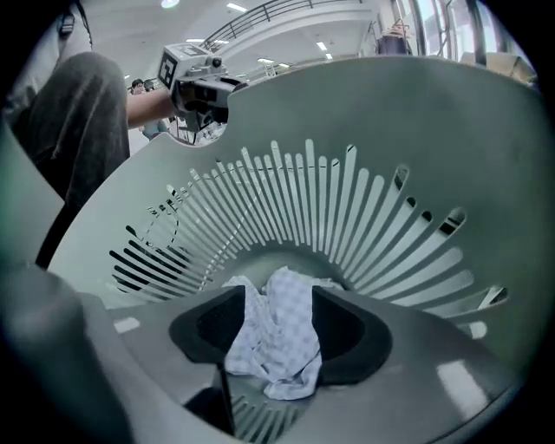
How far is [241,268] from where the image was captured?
29.1cm

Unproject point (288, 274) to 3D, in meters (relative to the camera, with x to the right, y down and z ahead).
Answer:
(0.021, 0.103, 0.251)

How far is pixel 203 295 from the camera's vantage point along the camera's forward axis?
0.080 meters

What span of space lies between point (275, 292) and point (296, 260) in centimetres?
8.6

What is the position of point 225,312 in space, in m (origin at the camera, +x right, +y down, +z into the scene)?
(-0.038, 0.065, 0.081)

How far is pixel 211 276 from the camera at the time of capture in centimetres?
25.6

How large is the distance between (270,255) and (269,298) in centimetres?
9.8

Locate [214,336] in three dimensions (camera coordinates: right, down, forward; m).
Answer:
(-0.042, 0.076, 0.066)

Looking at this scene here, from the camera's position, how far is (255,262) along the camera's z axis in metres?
0.298

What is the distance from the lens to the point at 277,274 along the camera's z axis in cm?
25.6

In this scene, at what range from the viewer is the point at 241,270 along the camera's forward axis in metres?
0.289

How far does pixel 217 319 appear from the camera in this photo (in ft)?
0.230

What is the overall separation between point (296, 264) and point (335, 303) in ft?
0.684

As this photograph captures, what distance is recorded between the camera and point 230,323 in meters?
0.088

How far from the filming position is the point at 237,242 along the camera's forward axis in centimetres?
26.5

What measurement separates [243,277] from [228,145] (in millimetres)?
255
